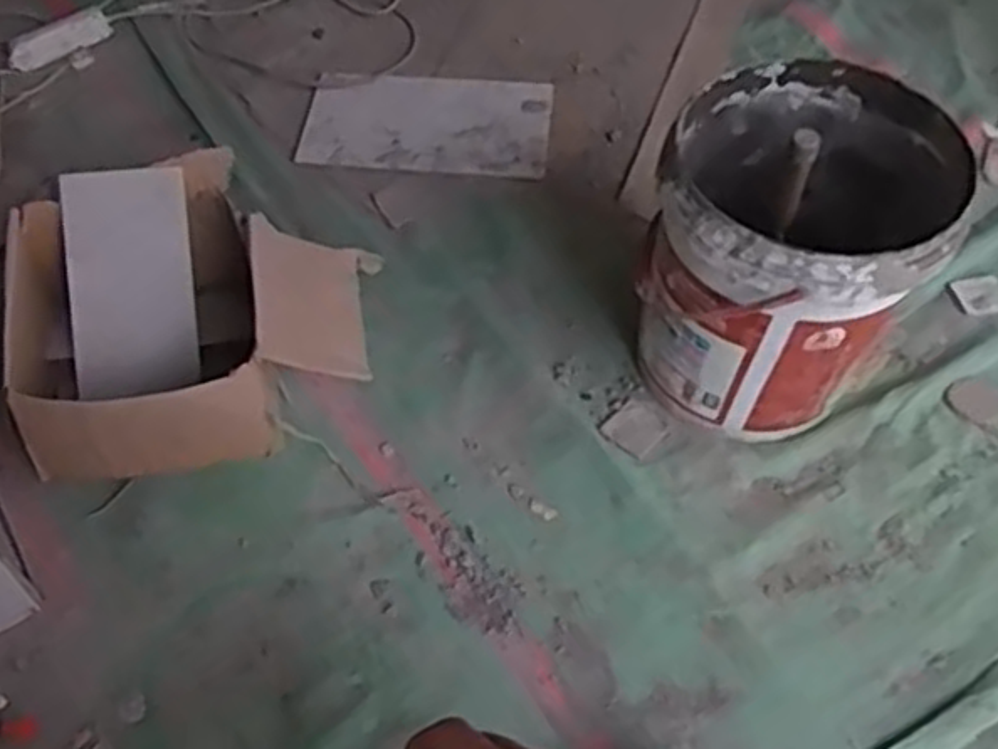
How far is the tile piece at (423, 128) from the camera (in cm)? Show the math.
Opposite edges: (305, 118), (549, 131)
Physical size ≈ 39.8 cm
Size in the image = √((549 - 305)² + (131 - 118)²) = 244 px
Focal length ≈ 980 px
Distance = focal length · physical size / size in the image = 980 · 39.8 / 244 = 159.9 cm
